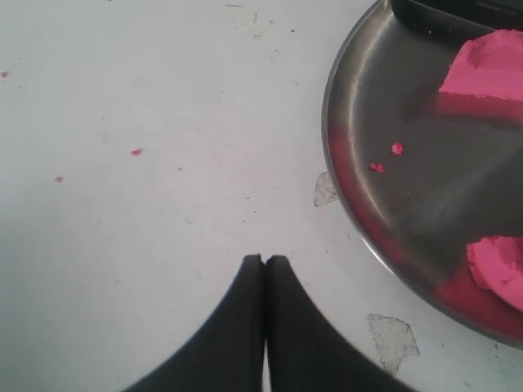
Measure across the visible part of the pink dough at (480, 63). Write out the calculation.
Real span ≈ 3.5 cm
Opposite edges: (480, 37), (480, 96)
Apparent span = 96 - 37 = 59 px
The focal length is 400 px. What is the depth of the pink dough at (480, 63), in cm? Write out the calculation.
Distance from the camera = focal length × real span / apparent span = 400 × 3.5 / 59 = 23.7 cm
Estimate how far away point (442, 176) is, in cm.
23.9
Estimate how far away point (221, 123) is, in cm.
28.8
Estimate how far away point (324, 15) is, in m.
0.304
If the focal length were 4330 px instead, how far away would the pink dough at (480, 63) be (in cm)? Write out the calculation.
Distance from the camera = focal length × real span / apparent span = 4330 × 3.5 / 59 = 256.9 cm
